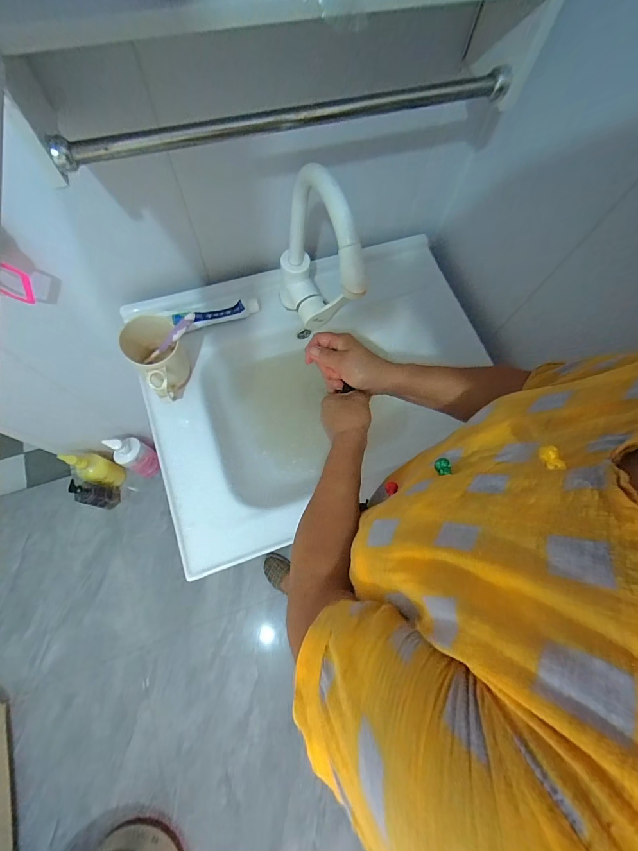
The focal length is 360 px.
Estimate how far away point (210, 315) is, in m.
0.626
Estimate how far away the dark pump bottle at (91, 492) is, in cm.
115.1
